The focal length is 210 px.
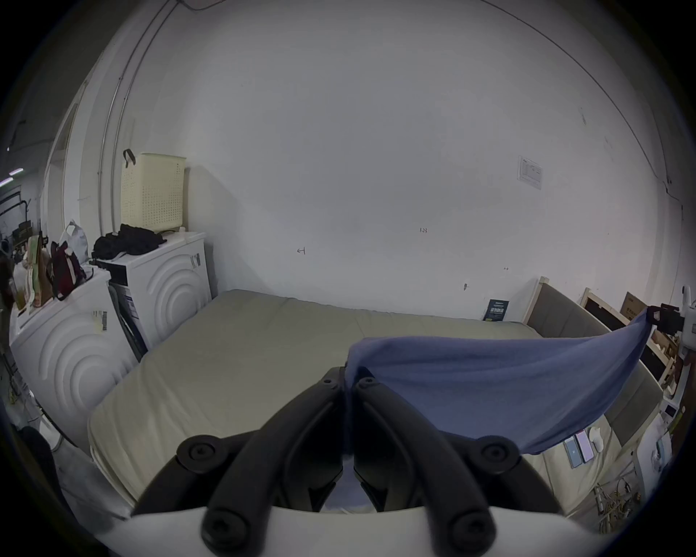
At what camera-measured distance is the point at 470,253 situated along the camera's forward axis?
1.05 meters

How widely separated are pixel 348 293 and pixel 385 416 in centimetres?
112.2

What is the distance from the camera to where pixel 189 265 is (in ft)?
2.99

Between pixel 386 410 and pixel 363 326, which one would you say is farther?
pixel 363 326

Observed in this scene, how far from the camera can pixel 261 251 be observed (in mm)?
1147

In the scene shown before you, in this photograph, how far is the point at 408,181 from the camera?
3.113ft

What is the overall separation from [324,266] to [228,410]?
85.5 cm

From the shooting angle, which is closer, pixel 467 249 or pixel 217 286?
pixel 467 249

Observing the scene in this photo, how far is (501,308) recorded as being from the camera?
1145 millimetres

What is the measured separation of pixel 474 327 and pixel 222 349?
4.183ft

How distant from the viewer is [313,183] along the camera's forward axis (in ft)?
3.25

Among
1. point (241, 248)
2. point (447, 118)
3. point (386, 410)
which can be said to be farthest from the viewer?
point (241, 248)

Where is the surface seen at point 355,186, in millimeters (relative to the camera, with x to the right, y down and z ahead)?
(34, -471, 982)

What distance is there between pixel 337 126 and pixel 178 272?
1.11m

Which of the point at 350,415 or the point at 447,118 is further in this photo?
the point at 447,118

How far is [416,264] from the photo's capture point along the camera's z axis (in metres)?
1.10

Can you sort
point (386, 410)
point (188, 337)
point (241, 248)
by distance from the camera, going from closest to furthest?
point (386, 410), point (188, 337), point (241, 248)

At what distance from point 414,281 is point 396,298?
5.72 inches

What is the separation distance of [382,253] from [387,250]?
1.18 inches

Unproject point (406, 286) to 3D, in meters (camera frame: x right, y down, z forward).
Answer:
(0.332, 0.040, 1.146)

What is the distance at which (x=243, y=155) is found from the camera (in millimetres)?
945

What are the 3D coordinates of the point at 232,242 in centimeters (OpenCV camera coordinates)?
(-72.5, -22.8, 114.3)

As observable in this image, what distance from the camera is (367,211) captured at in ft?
3.35
